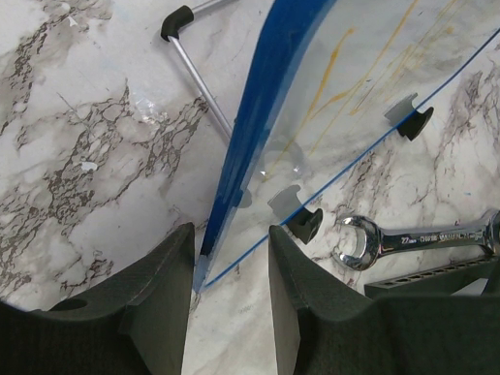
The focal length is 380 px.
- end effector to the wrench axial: 73 mm
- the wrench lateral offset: Right: 107 mm
